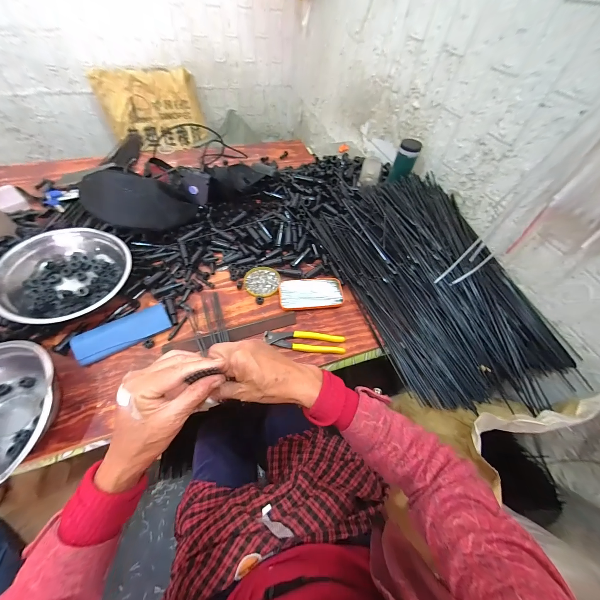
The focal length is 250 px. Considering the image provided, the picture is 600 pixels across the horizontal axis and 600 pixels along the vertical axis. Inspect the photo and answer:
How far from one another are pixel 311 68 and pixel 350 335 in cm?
152.2

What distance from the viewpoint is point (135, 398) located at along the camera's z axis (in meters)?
0.243

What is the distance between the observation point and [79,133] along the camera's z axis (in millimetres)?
1460

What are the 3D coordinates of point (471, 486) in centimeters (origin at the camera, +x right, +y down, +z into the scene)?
(17.9, 19.4, 26.4)

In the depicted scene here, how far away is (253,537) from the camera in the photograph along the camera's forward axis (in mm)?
433

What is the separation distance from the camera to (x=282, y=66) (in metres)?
1.499

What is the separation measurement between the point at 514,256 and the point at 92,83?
1861 millimetres

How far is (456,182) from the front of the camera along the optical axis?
679 millimetres

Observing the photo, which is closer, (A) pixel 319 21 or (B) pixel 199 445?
(B) pixel 199 445

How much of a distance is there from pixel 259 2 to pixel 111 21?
2.316 ft

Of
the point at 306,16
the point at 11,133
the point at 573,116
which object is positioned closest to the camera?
the point at 573,116

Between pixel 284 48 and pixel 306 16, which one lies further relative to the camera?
pixel 284 48

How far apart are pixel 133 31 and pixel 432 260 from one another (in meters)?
1.745

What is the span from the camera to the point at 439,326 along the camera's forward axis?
55.3 centimetres

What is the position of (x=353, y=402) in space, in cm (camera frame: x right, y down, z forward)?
(6.7, 12.7, 31.3)

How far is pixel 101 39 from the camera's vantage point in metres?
1.202

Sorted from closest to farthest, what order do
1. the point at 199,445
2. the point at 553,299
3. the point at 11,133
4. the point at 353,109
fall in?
the point at 553,299 < the point at 199,445 < the point at 353,109 < the point at 11,133

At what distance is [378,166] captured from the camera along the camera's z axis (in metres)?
0.861

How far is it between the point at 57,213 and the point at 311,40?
1.359 m

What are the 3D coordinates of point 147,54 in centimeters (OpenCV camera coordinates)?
(-76.8, -123.5, 127.2)

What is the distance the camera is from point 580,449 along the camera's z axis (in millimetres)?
552

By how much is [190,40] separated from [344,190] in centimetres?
131.1
